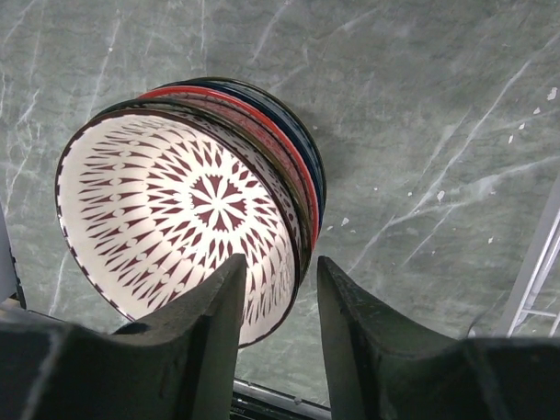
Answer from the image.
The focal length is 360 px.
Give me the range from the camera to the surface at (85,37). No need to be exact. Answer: 25 cm, roughly.
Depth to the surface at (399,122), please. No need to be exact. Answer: Its depth is about 23 cm.
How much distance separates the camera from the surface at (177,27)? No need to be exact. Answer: Approximately 23 cm.
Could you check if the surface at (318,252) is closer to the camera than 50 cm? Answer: yes
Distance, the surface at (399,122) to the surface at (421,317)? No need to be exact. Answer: That's roughly 16 cm.
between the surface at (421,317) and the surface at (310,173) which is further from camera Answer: The surface at (421,317) is the more distant one.
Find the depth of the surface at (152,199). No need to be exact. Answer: Its depth is about 19 cm.
